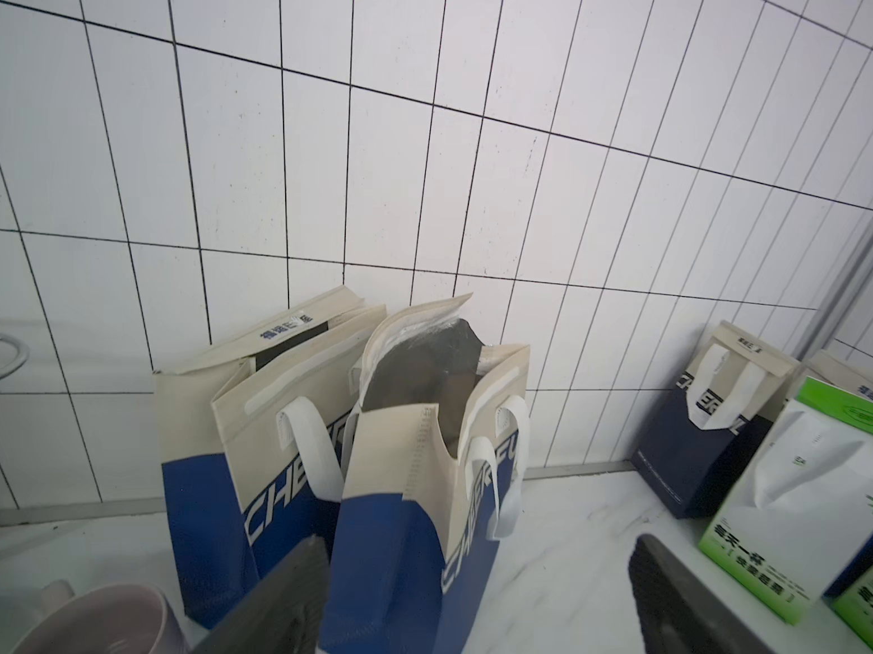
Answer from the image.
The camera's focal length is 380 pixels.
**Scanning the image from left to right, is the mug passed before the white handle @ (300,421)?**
yes

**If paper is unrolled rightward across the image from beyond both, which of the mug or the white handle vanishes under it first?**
the mug

